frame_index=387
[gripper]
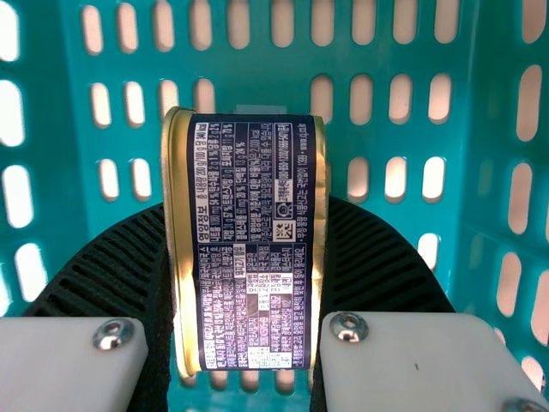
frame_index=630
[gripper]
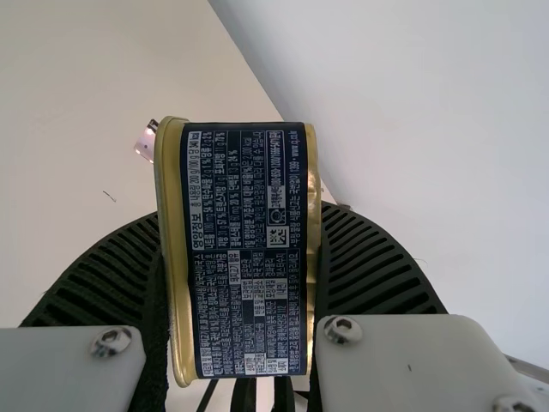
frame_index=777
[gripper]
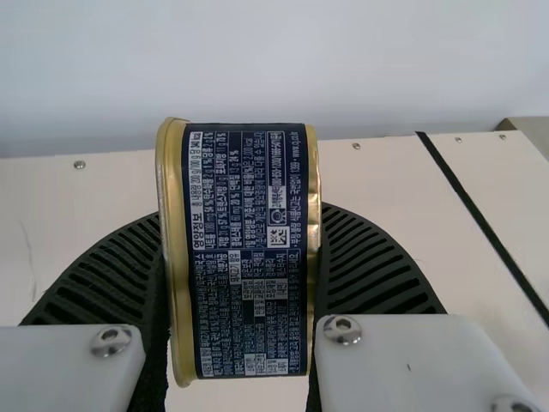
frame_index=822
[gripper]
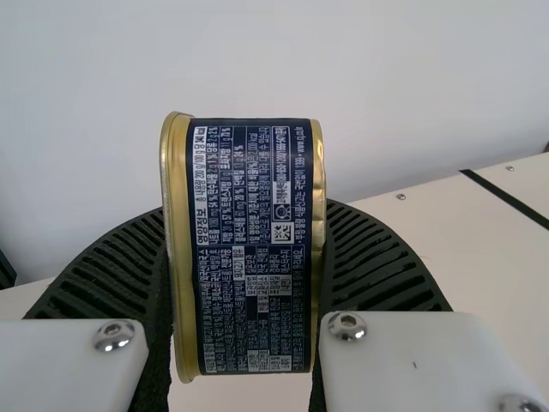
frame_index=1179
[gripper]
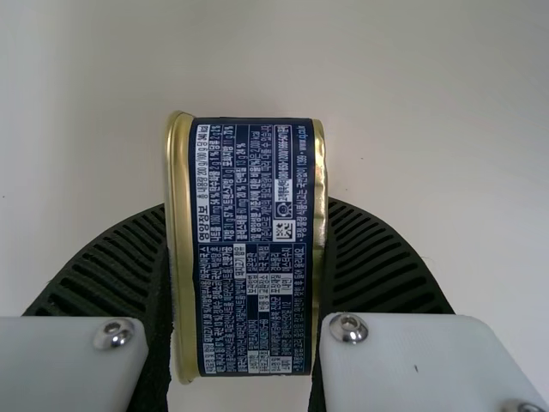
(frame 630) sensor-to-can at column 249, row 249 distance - 10.1 centimeters
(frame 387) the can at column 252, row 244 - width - 4.8 centimeters
